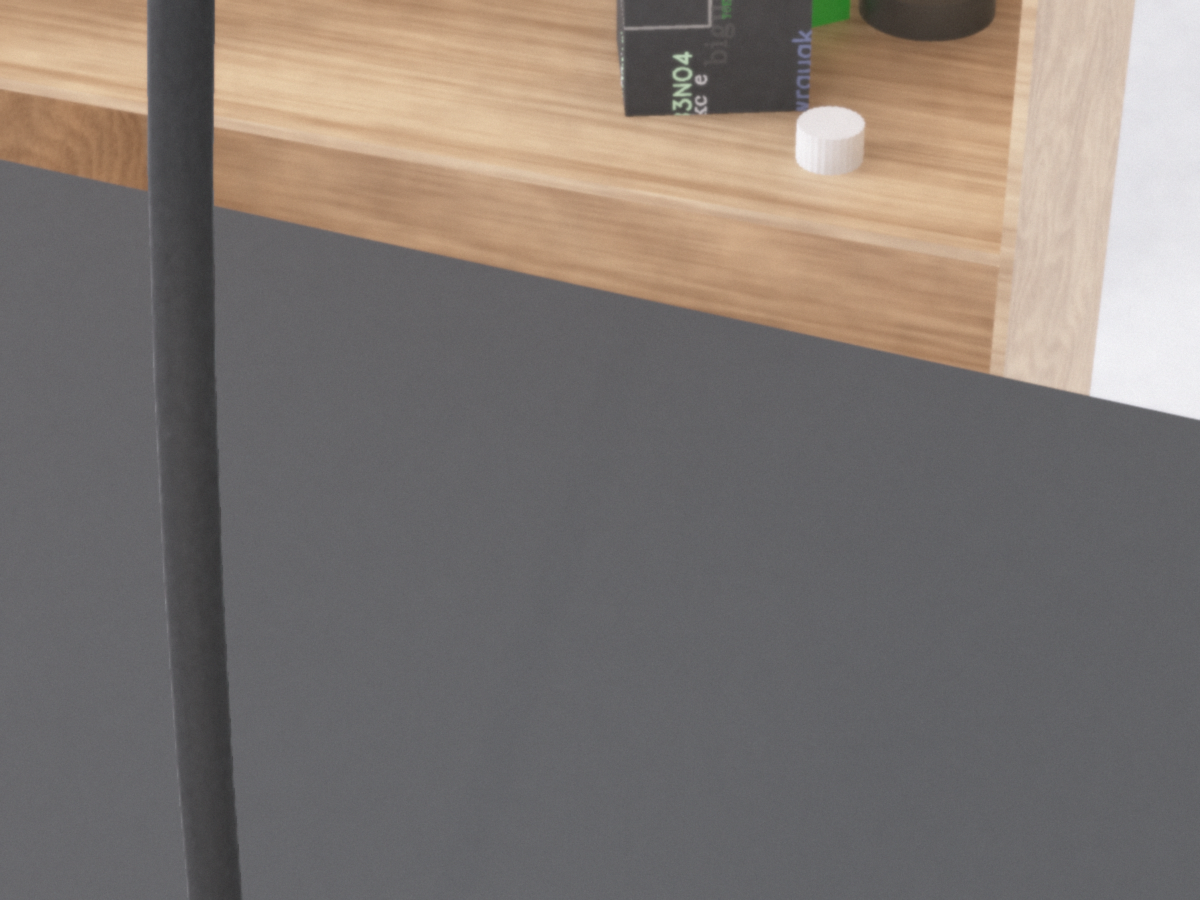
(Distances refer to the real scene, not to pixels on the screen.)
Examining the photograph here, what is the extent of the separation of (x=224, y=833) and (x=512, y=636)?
305 mm

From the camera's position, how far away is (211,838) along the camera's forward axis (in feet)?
1.422

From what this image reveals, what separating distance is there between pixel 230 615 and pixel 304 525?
0.043m

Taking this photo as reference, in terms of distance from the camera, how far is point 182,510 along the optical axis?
1.302ft

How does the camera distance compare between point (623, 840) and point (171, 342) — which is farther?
point (623, 840)

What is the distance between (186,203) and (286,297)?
505mm

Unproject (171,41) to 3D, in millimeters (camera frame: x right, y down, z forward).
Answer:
(-55, -52, 355)

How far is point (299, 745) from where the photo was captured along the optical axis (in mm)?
703

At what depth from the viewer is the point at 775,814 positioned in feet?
2.234

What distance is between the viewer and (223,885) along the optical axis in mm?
440

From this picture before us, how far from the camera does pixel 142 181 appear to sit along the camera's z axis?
64.63 inches

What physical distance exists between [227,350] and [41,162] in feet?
2.341

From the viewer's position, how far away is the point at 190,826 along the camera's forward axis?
1.420 ft

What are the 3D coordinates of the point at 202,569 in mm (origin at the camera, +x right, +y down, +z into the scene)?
(-58, 17, 403)

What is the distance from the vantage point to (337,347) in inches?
33.39

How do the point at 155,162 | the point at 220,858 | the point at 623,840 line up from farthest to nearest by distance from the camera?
1. the point at 623,840
2. the point at 220,858
3. the point at 155,162

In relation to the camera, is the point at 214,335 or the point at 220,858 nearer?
the point at 214,335

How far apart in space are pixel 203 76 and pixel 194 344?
0.133 feet

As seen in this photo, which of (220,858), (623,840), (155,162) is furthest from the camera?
(623,840)

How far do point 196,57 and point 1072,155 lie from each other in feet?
3.108

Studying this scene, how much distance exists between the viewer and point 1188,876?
2.173 ft

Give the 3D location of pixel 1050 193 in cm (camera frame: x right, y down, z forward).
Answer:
(19.8, -11.3, 122.1)

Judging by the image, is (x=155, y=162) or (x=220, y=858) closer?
(x=155, y=162)
